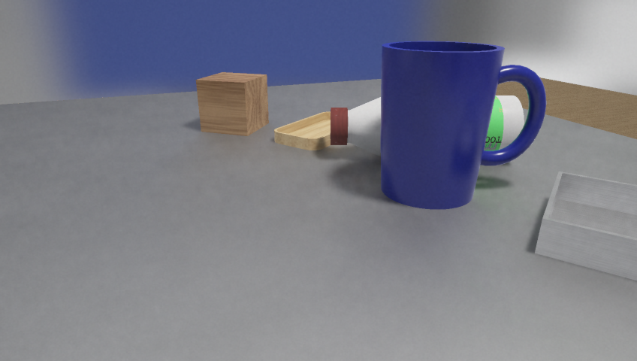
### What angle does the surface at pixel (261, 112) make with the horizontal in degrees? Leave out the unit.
90

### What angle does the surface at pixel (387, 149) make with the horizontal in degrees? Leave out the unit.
87

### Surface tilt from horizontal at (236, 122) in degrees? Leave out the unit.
90

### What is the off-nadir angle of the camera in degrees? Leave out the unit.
68

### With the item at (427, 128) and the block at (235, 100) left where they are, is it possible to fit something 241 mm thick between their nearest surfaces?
no

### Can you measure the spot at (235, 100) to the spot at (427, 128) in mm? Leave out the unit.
211

